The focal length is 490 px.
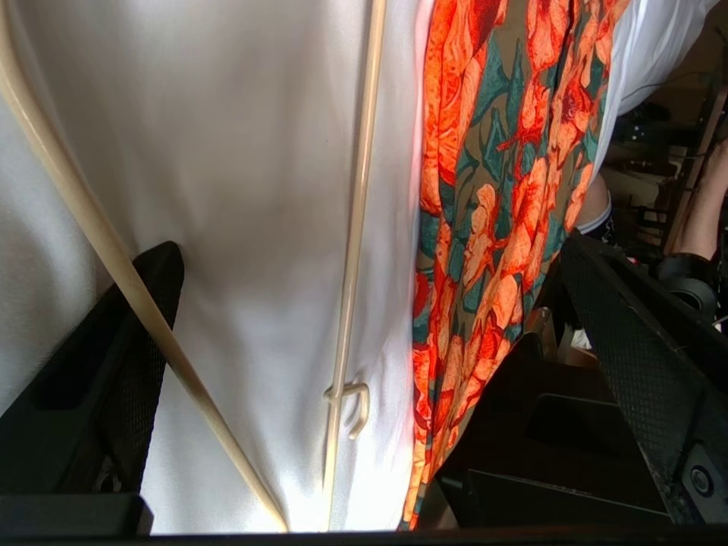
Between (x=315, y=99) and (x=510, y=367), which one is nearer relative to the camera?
(x=315, y=99)

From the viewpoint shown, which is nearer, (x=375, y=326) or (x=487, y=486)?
(x=375, y=326)

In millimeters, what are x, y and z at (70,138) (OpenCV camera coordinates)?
(-48, -22, 77)

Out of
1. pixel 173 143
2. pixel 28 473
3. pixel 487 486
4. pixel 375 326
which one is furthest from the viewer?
pixel 487 486

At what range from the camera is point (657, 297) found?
109mm

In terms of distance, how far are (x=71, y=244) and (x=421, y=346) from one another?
19.8 centimetres

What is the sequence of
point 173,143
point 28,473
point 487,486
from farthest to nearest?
point 487,486
point 173,143
point 28,473

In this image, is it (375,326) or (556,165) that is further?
(556,165)

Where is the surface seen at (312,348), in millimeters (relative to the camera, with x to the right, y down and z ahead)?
(-18, 25, 161)

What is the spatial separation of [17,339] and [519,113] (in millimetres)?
308

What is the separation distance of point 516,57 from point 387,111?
0.485ft

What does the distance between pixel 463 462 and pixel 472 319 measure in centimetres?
18.6

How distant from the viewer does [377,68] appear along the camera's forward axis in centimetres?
15.6

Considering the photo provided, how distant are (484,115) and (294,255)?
173mm

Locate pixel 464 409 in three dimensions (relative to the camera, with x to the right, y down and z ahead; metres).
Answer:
(0.079, 0.110, 0.401)

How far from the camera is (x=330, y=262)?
0.522 ft

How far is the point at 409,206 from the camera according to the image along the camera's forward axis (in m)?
0.208

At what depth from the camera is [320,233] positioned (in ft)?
0.491

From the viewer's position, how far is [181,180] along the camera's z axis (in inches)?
3.90

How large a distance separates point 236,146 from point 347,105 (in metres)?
0.049

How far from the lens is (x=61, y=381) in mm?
80

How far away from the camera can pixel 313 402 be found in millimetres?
171

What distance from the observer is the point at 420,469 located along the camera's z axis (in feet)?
0.968
